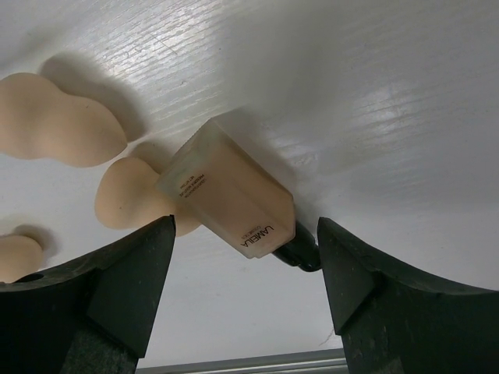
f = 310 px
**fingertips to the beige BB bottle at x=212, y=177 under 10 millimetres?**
no

